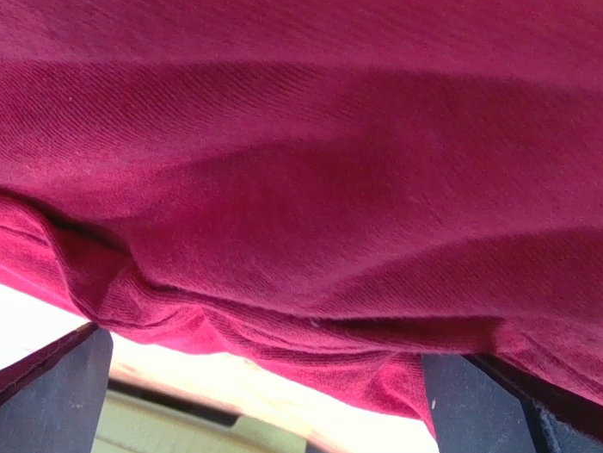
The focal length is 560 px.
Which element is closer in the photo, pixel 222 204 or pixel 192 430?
pixel 222 204

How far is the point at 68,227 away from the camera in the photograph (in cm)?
13.2

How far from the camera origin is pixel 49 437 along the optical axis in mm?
101

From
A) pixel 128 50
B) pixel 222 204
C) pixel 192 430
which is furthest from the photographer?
pixel 192 430

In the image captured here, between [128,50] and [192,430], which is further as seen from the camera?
[192,430]

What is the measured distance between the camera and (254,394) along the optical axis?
1.282 feet

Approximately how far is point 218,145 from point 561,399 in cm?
7.3

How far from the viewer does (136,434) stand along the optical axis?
20.16 inches

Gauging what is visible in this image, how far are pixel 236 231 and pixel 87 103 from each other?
0.120 ft

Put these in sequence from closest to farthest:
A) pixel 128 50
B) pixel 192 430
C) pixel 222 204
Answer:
pixel 128 50
pixel 222 204
pixel 192 430

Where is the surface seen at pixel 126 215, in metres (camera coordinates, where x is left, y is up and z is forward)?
(0.040, 0.002, 0.125)

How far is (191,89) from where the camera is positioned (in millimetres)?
94

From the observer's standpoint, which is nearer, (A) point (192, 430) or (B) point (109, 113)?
(B) point (109, 113)

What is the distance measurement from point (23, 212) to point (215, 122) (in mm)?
60

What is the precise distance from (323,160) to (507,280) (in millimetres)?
40

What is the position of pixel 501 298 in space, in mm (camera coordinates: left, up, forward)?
(-37, -14, 107)

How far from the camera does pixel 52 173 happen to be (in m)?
0.11

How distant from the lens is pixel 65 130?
10.4 centimetres

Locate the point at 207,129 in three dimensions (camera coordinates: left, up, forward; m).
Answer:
(0.017, 0.017, 0.099)

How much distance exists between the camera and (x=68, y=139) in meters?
0.10

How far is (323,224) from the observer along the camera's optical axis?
0.10 metres
